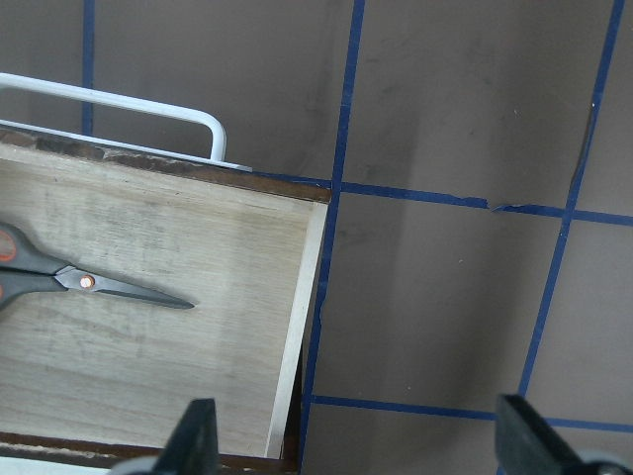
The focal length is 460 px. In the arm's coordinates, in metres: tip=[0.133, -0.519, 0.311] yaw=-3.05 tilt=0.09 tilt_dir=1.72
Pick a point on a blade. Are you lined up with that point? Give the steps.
Blade: at (71, 277)
Going straight down, the gripper lands at: (329, 238)
Offset right in the picture ≈ -0.195 m
Offset up in the picture ≈ -0.002 m
Picture right, in the arm's axes = (cos(yaw), sin(yaw)) = (cos(-3.05), sin(-3.05)) = (-0.996, -0.091)
Picture up, in the arm's axes = (-sin(yaw), cos(yaw)) = (0.091, -0.996)
Move = offset right × picture right + offset up × picture up = -0.195 × (-0.996, -0.091) + (-0.002) × (0.091, -0.996) = (0.194, 0.020) m
Target = tip + move = (0.133, -0.519) + (0.194, 0.020) = (0.327, -0.499) m
Length of the move = √(0.194² + 0.020²) = 0.195 m
Lined up (within 0.02 m)? 0.195 ≥ 0.02, so no
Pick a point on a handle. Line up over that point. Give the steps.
Handle: at (14, 81)
Going straight down, the gripper lands at: (329, 238)
Offset right in the picture ≈ -0.208 m
Offset up in the picture ≈ 0.136 m
Picture right, in the arm's axes = (cos(yaw), sin(yaw)) = (cos(-3.05), sin(-3.05)) = (-0.996, -0.091)
Picture up, in the arm's axes = (-sin(yaw), cos(yaw)) = (0.091, -0.996)
Move = offset right × picture right + offset up × picture up = -0.208 × (-0.996, -0.091) + 0.136 × (0.091, -0.996) = (0.220, -0.117) m
Target = tip + move = (0.133, -0.519) + (0.220, -0.117) = (0.353, -0.636) m
Length of the move = √(0.220² + (-0.117)²) = 0.249 m
Already lined up (within 0.02 m)? 0.249 ≥ 0.02, so no
